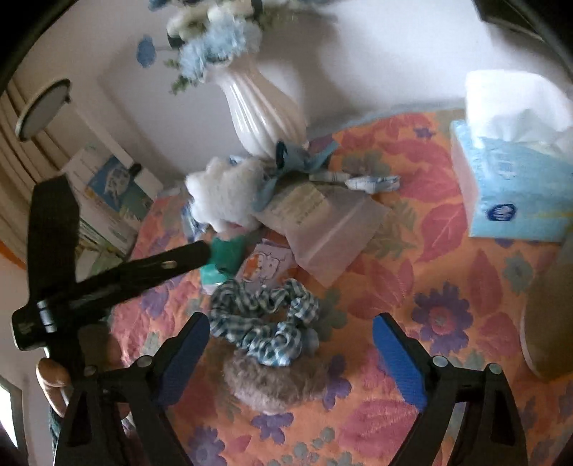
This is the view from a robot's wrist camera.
In the depth comparison of the point at x=394, y=292 and the point at x=312, y=71, the closer one is the point at x=394, y=292.
From where the picture was taken, the point at x=367, y=182 is about 5 inches away.
Of the two, the point at x=405, y=291 and the point at x=265, y=193, the farther is the point at x=265, y=193.
The point at x=234, y=367 is at a depth of 4 inches.
From the lens, the point at x=250, y=336 is about 5 inches away.
